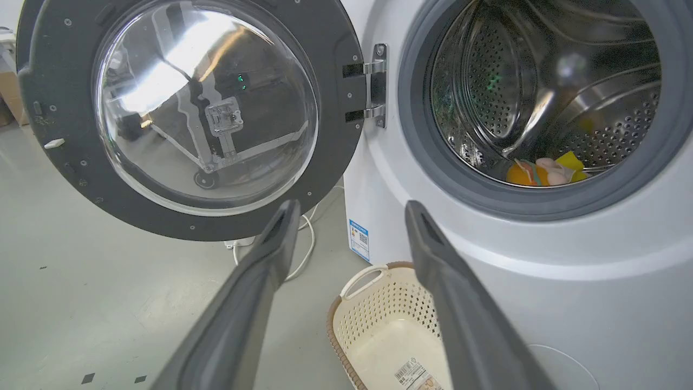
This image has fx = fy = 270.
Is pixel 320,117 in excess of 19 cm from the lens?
Yes.
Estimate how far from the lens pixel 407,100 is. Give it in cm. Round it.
Approx. 43 cm.
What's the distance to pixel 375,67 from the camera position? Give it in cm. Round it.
Approx. 44 cm.
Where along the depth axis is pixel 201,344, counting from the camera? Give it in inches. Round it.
Approx. 2 in.
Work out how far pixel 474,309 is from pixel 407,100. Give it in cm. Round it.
Approx. 42 cm.
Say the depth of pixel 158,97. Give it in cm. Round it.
Approx. 32 cm.
